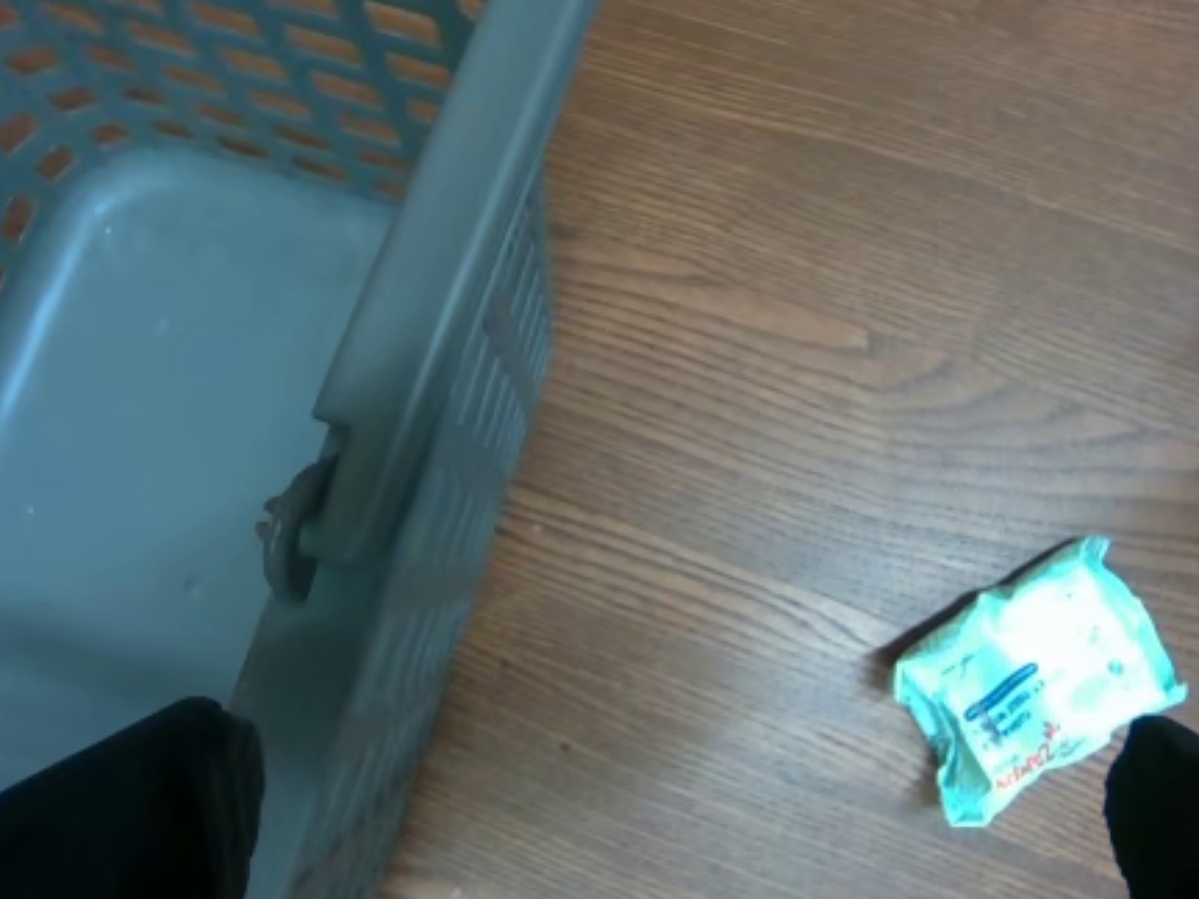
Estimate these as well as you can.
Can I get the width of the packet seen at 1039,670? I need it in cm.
about 10.3 cm
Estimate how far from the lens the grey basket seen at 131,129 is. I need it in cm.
about 38.6 cm
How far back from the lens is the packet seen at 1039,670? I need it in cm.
about 36.7 cm
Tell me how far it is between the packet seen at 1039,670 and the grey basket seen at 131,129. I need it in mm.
about 446 mm
